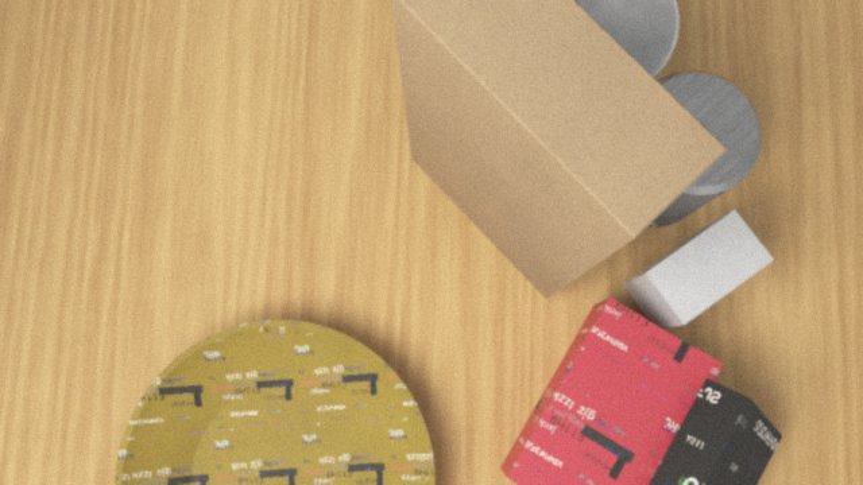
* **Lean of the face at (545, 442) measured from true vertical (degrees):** 90
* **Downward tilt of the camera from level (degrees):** 81
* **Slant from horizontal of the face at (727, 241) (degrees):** 0
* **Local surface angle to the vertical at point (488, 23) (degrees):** 90
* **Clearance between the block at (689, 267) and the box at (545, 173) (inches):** 1
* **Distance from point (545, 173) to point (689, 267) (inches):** 8
